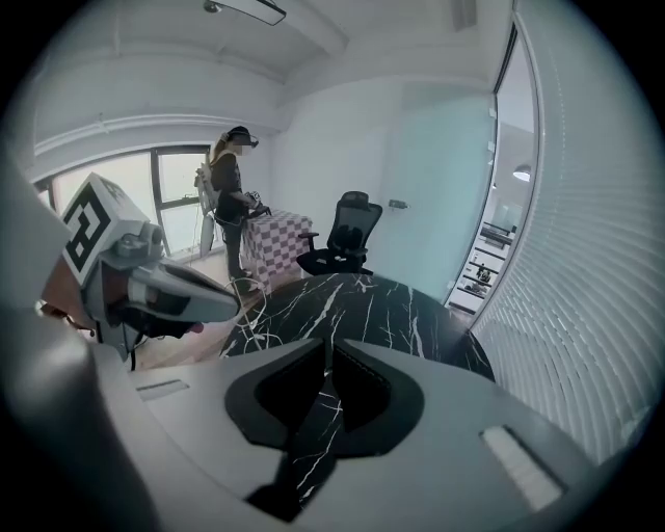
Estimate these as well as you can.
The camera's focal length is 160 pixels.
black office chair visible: 1
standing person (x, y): (229, 197)
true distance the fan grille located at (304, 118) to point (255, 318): not in view
